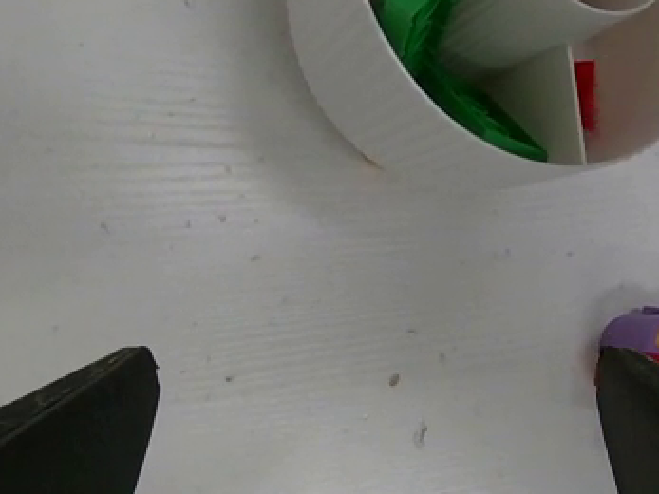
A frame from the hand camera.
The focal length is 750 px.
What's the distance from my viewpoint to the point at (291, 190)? approximately 30.8 cm
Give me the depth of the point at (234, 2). approximately 30.6 cm
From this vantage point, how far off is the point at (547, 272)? approximately 34.5 cm
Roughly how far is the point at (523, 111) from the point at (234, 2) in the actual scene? approximately 12.4 cm
